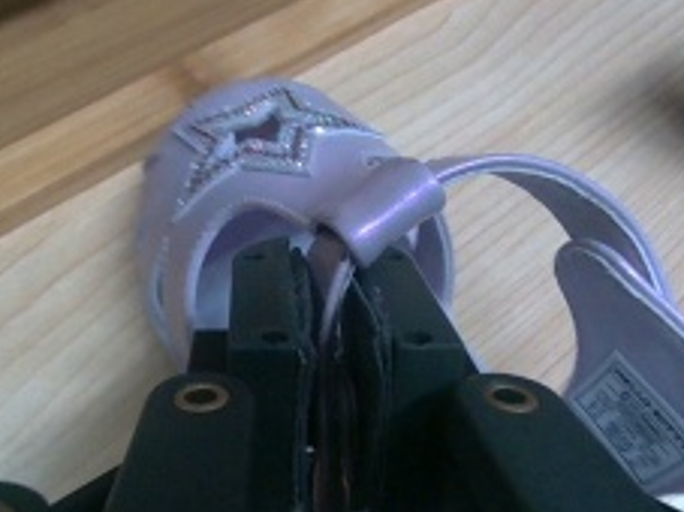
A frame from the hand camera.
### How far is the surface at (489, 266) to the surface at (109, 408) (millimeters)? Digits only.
110

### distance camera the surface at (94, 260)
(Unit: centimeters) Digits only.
17.8

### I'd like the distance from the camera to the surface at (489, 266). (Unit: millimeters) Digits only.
191

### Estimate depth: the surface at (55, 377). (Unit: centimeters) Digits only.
15.9

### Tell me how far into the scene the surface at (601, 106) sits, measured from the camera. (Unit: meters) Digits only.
0.229

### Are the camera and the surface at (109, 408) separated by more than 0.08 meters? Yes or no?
Yes

